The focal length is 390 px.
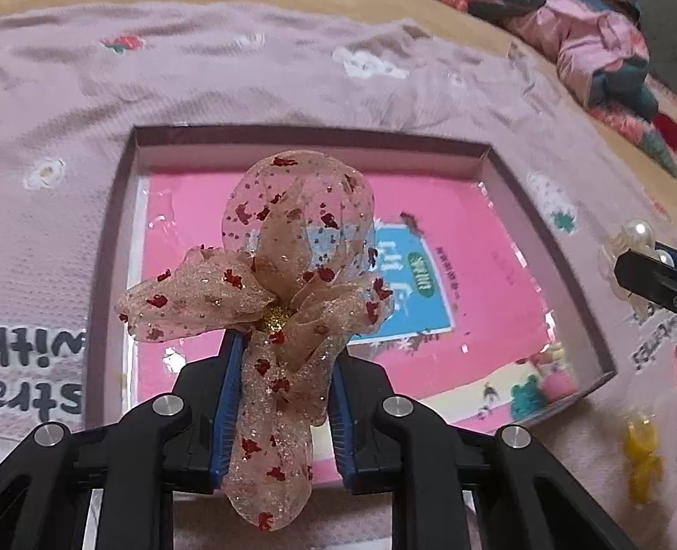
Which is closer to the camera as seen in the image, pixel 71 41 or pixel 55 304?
pixel 55 304

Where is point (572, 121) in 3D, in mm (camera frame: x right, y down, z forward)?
(387, -231, 517)

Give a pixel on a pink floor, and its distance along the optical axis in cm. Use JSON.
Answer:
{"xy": [505, 240], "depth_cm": 31.2}

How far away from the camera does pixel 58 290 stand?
180 millimetres

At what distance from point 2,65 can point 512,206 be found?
539mm

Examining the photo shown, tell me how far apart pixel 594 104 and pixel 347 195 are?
2.682 feet

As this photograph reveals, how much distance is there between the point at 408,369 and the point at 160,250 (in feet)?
0.539

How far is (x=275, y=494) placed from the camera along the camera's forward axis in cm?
9.4

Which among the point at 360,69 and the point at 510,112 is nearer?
the point at 360,69

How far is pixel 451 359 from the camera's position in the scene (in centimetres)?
23.4

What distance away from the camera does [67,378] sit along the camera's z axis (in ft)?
0.526

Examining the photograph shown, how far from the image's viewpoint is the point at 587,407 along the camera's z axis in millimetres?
237

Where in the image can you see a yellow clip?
(642, 460)

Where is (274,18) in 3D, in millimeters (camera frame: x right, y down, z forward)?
(-74, -333, 429)

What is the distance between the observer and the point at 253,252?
4.36 inches

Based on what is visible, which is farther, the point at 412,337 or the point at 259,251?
the point at 412,337

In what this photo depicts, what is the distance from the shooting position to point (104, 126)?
253mm

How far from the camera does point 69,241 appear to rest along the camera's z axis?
19.9 centimetres

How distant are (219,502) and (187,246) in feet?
0.492
